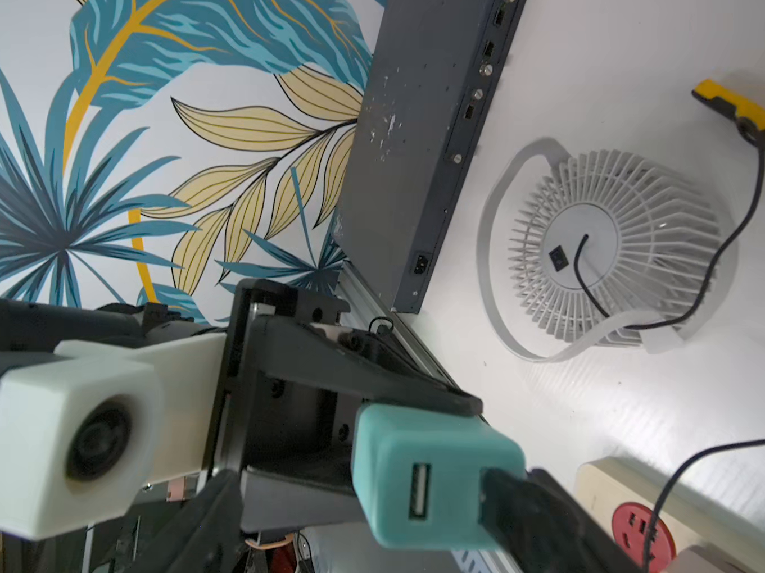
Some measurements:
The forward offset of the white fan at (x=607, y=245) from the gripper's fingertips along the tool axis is 16 cm.
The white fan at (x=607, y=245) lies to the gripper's right.
